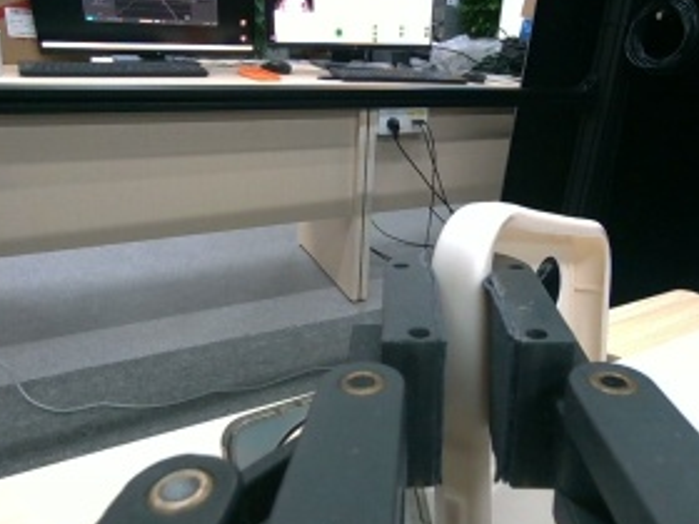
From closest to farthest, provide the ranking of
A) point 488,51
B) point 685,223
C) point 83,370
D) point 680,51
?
point 680,51
point 685,223
point 83,370
point 488,51

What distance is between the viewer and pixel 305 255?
7.350 feet

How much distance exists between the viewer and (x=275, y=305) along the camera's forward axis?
74.05 inches

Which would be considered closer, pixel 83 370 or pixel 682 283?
pixel 682 283

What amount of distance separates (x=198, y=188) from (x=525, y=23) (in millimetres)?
1629

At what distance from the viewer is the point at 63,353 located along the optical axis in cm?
163.3

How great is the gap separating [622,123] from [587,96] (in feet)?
0.386

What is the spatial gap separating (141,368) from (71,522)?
1.272 metres

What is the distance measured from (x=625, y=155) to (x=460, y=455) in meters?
1.475

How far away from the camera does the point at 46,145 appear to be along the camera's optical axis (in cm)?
135.3

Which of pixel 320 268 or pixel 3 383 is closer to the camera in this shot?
pixel 3 383

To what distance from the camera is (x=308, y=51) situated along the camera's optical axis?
1804 millimetres

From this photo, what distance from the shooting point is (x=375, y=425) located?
63 mm

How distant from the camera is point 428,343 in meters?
0.079

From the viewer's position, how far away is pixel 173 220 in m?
1.544

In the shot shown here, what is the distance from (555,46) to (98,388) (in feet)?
4.824

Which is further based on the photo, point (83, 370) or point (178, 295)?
point (178, 295)

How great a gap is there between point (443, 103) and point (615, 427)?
1190mm

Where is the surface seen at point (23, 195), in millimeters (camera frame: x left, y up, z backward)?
(779, 160, -1384)

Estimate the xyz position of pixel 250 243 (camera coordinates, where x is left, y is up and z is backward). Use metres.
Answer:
(0.409, 0.080, -2.348)

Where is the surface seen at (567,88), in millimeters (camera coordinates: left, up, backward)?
(-562, 447, -1333)

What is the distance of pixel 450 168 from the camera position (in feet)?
5.768

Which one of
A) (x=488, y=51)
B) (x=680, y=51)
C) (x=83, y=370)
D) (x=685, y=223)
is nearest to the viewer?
(x=680, y=51)
